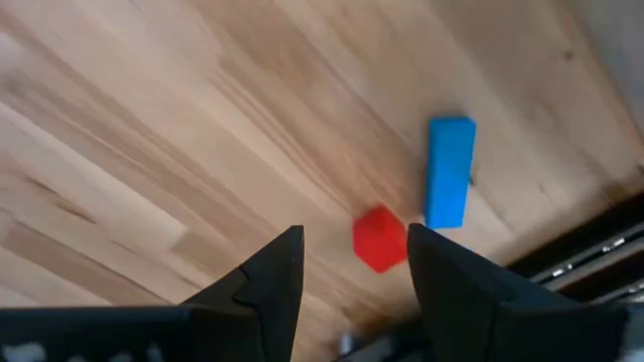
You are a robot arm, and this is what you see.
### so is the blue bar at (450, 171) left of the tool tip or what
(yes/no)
No.

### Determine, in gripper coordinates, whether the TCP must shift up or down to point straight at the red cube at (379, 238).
down

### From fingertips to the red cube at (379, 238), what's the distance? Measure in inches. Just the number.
4.6

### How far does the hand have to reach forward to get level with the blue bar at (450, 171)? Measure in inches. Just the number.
4.0

